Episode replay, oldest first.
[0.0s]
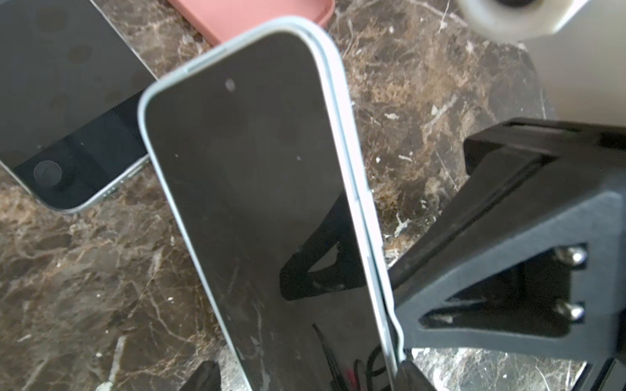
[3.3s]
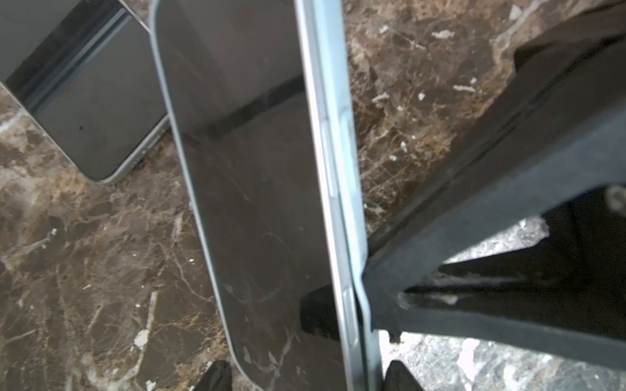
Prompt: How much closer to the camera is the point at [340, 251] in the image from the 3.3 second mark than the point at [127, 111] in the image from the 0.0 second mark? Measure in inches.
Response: 2.3 inches

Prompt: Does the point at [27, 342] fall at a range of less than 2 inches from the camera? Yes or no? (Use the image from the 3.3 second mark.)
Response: No

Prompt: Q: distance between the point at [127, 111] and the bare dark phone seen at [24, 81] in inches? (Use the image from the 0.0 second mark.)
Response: 1.5 inches

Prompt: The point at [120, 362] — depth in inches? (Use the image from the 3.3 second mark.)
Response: 5.4 inches

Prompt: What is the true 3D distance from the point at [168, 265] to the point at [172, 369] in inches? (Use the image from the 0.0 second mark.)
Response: 1.8 inches

